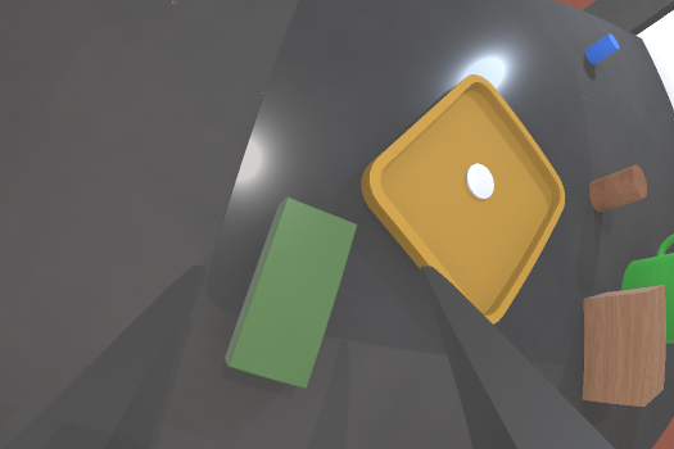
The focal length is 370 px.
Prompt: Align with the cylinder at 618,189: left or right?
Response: right

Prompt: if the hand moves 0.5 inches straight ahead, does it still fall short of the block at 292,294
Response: yes

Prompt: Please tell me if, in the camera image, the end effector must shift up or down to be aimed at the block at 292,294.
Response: down

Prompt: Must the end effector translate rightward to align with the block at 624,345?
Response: yes

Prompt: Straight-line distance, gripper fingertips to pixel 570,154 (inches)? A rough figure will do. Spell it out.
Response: twelve inches

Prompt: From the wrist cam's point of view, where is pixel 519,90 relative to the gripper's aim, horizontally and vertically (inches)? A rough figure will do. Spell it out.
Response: seven inches to the right; two inches up

